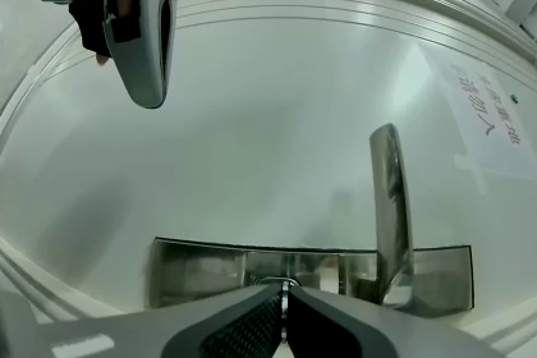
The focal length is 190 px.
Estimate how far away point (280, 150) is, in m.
0.20
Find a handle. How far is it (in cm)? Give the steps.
Location: (389, 188)
Endpoints: (375, 213), (409, 211)
Span in pixels = sqrt((409 - 375)**2 + (213 - 211)**2) = 34 px
Actual span ~ 2.1 cm
Distance from the camera = focal length * actual span / span in pixels = 190 * 2.1 / 34 = 11.7 cm
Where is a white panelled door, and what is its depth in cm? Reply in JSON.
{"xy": [272, 111], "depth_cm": 22.0}
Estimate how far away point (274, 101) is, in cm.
22.7
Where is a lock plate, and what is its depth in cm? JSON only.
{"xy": [201, 265], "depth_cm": 15.5}
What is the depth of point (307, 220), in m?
0.18
